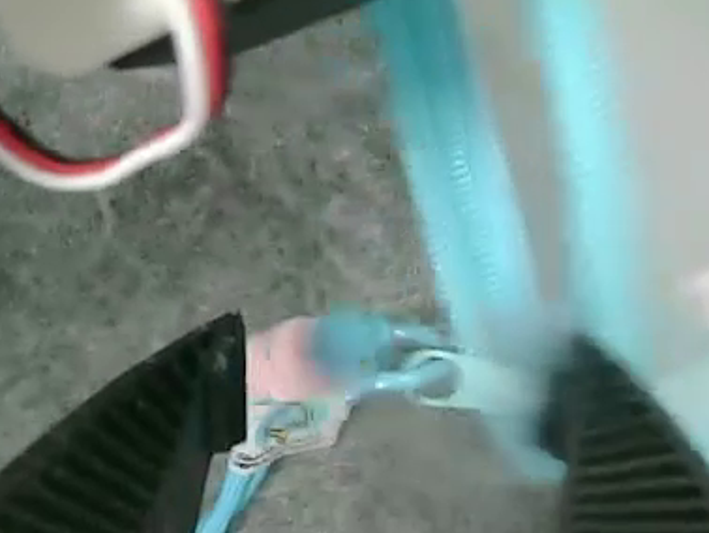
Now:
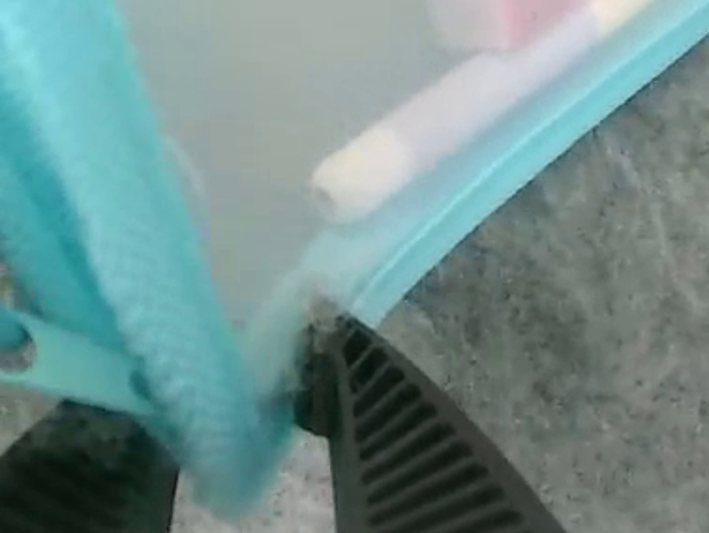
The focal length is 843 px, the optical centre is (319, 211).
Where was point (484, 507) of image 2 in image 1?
on the gripper
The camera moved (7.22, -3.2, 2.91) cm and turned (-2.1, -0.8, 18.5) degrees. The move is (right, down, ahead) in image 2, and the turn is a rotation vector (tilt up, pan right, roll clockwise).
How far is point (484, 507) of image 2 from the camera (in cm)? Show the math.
Same point in image 1: it moves with the camera, so can't triangulate
Depth ≈ 8.9 cm
